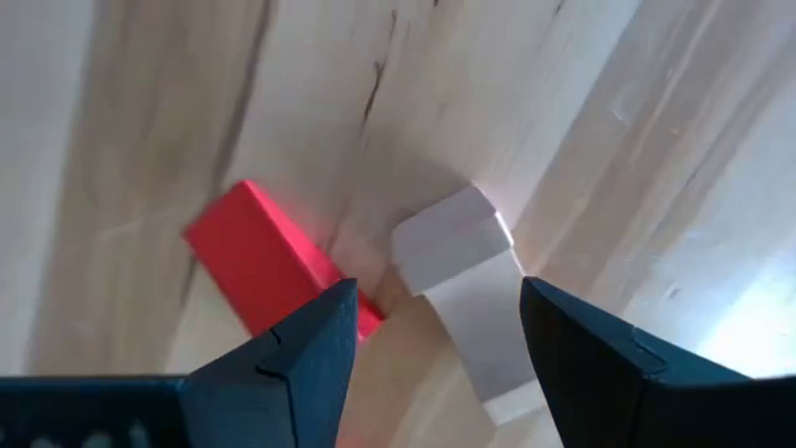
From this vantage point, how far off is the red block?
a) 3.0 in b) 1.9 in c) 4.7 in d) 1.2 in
c
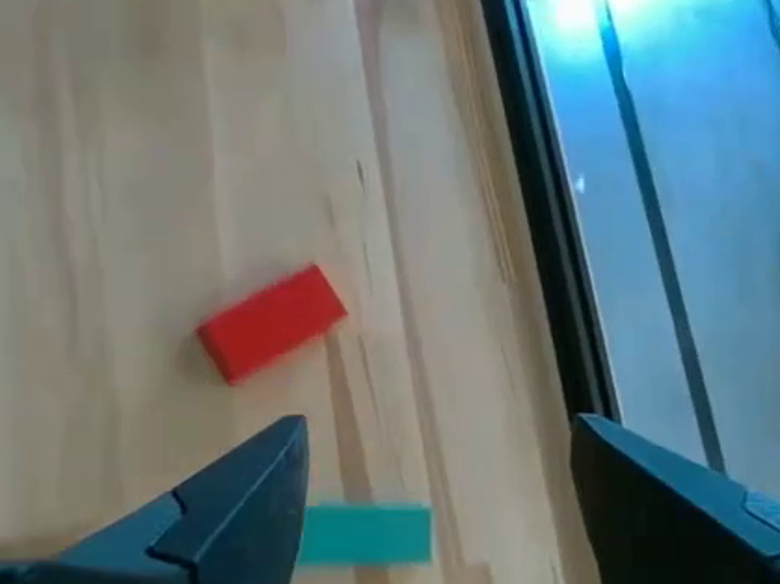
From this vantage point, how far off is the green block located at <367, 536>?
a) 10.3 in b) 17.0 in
a
